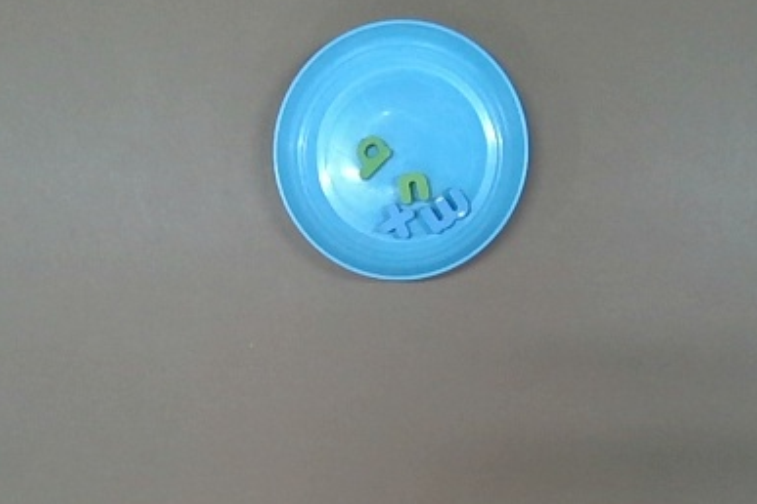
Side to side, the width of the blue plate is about 7.8 inches.
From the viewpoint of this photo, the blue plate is 24.0 inches away.
